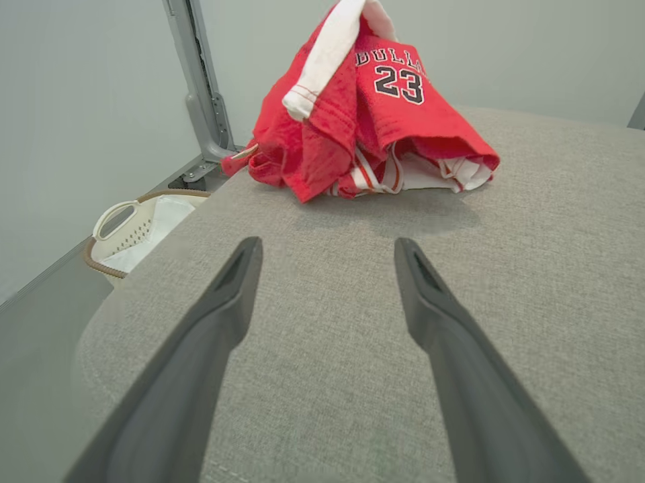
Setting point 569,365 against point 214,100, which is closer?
point 569,365

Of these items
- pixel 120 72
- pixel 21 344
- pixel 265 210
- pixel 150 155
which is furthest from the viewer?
pixel 150 155

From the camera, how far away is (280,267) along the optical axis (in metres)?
0.23

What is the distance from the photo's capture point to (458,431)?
67mm

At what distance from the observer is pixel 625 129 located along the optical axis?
0.36m

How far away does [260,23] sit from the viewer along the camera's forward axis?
0.72 metres

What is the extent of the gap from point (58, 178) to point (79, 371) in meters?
0.60

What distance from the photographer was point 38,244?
62.8 centimetres

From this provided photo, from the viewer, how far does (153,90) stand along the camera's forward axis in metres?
0.75

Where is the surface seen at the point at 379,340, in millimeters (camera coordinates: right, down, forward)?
(33, 57, 190)

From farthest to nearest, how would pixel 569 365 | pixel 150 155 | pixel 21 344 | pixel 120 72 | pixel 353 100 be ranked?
pixel 150 155, pixel 120 72, pixel 21 344, pixel 353 100, pixel 569 365

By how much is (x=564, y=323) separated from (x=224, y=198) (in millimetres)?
272

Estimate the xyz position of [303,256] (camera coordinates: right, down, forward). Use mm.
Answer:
(-13, 11, 237)

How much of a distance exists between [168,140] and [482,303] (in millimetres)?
853

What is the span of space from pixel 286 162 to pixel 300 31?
59.0cm

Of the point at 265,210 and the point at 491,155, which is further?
the point at 265,210

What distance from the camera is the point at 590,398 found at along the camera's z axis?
0.533ft

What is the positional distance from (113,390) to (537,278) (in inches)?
10.31

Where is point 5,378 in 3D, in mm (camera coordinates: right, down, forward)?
(-541, 234, 533)

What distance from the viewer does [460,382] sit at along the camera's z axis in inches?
2.66

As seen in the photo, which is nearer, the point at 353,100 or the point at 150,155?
the point at 353,100

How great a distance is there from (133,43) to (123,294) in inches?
26.90

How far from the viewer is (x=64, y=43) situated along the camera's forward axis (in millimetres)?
552
